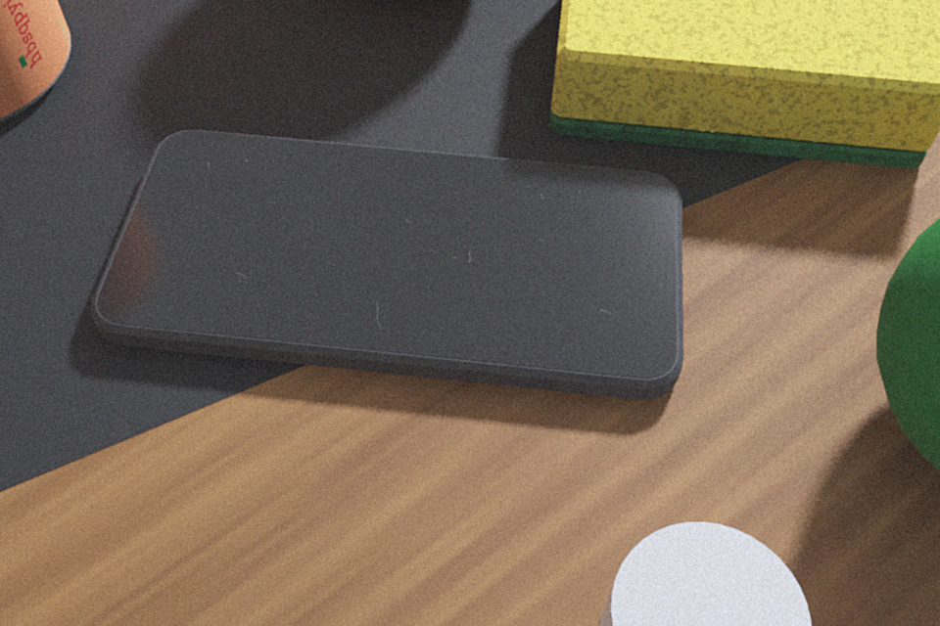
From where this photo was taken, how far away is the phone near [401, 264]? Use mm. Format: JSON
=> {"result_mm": 249}
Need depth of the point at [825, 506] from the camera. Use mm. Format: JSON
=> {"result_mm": 221}
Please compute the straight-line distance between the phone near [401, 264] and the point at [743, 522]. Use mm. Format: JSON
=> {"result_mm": 102}
